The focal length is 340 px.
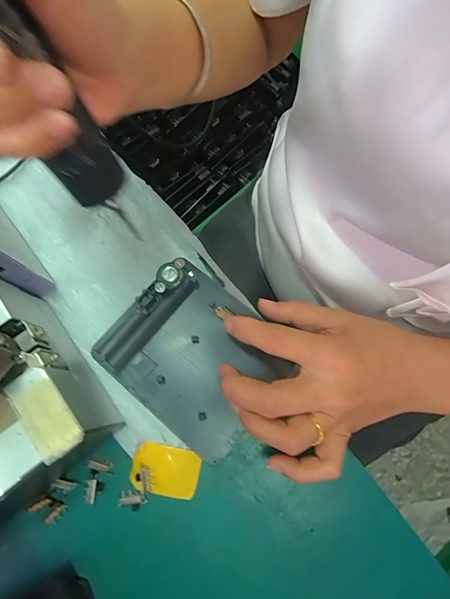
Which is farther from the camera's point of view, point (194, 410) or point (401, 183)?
point (194, 410)

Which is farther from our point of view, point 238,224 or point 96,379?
point 238,224

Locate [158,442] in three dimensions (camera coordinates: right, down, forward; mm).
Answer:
(-50, 107, 254)

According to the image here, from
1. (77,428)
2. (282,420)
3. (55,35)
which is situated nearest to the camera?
(55,35)

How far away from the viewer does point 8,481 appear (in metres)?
0.180

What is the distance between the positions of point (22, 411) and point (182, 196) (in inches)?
19.63

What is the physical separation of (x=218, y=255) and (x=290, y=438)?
30.0 centimetres

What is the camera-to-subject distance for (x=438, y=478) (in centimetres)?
90.8

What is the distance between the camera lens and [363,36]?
0.162 meters

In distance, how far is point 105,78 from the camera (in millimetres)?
176

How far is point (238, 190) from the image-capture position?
586mm

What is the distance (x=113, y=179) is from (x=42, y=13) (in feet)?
0.242

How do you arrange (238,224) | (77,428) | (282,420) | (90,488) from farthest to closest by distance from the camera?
(238,224), (90,488), (282,420), (77,428)

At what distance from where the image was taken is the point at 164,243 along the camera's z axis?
0.994 feet

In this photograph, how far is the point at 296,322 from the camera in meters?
0.262

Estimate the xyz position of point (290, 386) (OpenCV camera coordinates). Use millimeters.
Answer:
(41, 54, 212)

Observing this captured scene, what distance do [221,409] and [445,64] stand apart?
0.783 feet

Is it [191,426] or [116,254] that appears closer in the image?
[191,426]

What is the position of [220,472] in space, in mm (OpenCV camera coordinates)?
(-4, 127, 250)

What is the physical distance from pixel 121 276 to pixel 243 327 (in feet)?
0.404

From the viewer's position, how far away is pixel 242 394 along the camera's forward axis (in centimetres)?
21.8

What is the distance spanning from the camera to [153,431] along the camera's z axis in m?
0.256

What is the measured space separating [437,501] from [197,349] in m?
0.970
